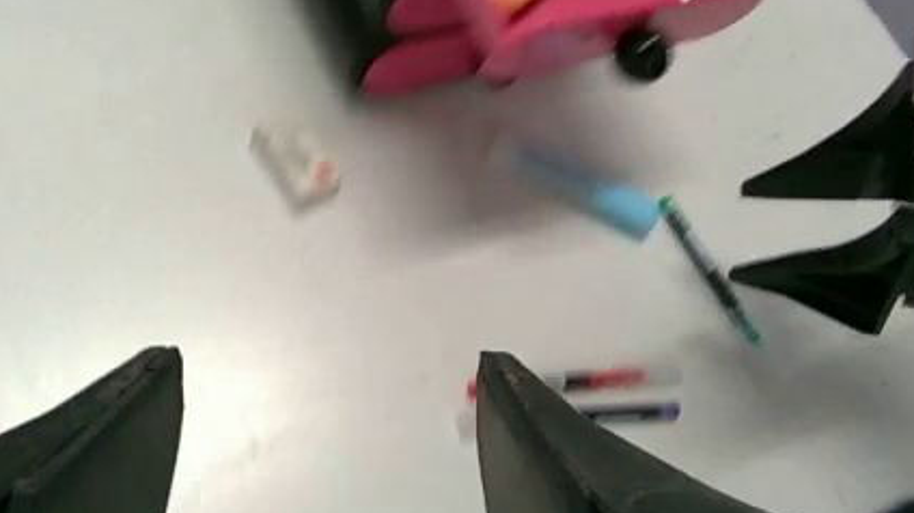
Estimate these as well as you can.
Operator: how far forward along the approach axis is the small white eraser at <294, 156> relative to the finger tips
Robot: For the fingertips to be even with the small white eraser at <294, 156>, the arm must advance 0.287m.
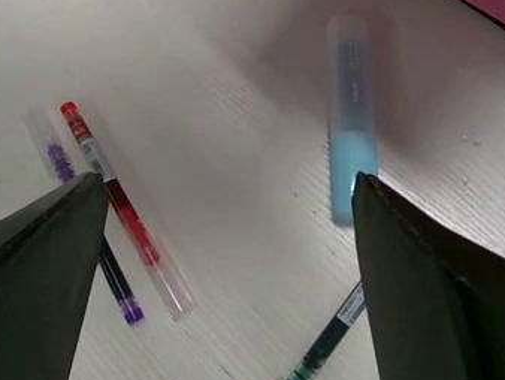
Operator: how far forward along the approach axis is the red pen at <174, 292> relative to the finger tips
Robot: For the fingertips to be even with the red pen at <174, 292>, the arm must advance 0.044m.
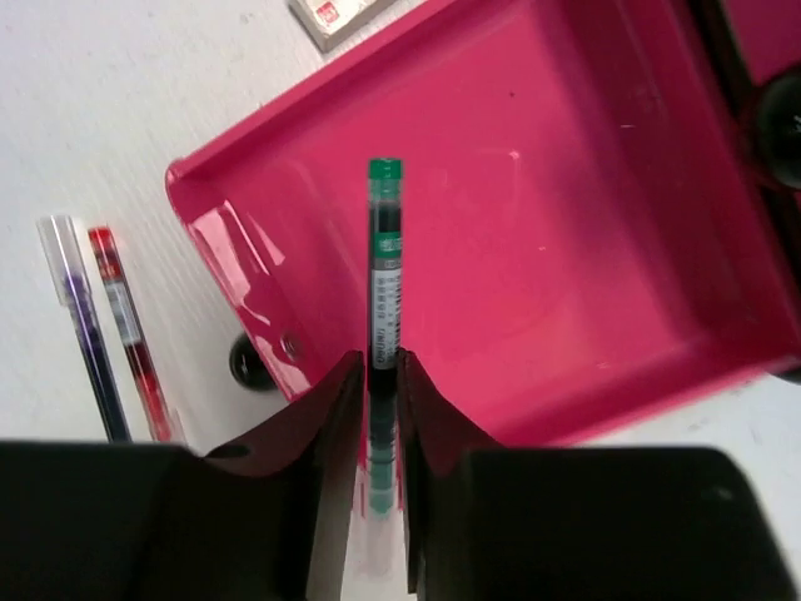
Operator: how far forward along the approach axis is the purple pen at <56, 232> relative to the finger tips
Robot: For the fingertips to be even with the purple pen at <56, 232>, the arm must advance 0.098m.
